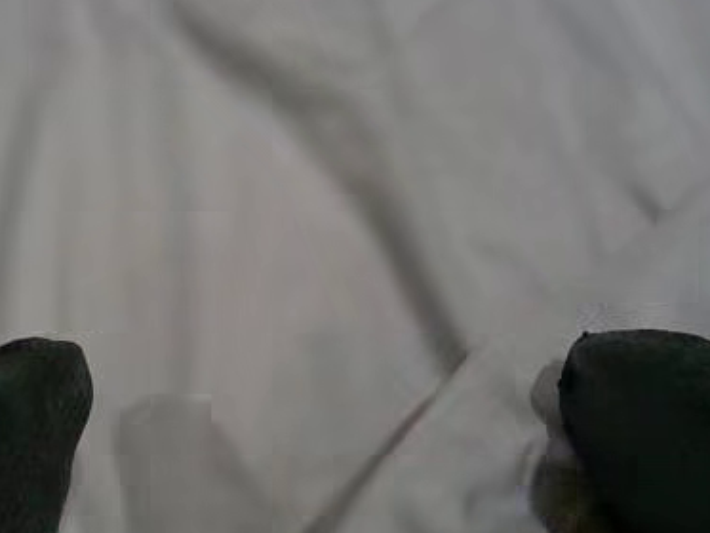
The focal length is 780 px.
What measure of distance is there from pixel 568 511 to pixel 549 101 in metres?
0.076

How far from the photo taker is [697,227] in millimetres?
124

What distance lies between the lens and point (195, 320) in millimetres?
124

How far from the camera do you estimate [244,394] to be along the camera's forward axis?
0.387 ft

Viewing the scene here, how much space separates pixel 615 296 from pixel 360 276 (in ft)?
0.128

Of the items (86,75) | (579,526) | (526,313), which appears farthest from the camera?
(86,75)

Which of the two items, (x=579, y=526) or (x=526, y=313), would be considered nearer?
(x=579, y=526)

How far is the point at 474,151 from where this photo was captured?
137 mm

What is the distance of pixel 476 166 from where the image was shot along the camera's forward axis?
13.5 centimetres

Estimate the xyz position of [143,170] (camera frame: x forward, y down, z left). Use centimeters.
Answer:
(14.0, -1.8, 3.9)

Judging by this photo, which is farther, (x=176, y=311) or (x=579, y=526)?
(x=176, y=311)

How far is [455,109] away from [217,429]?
71mm

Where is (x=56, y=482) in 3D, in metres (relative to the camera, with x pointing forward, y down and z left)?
(0.086, 0.025, 0.035)

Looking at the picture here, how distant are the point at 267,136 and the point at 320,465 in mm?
63

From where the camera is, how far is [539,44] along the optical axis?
0.488 ft

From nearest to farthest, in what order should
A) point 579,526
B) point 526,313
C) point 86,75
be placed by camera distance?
point 579,526, point 526,313, point 86,75

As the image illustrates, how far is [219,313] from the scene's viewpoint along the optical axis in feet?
0.409

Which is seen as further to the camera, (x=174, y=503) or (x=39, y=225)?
(x=39, y=225)

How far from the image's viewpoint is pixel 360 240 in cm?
13.1

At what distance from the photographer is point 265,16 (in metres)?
0.153

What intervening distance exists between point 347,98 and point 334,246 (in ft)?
0.097

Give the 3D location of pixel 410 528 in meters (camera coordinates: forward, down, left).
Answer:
(0.095, 0.032, -0.007)
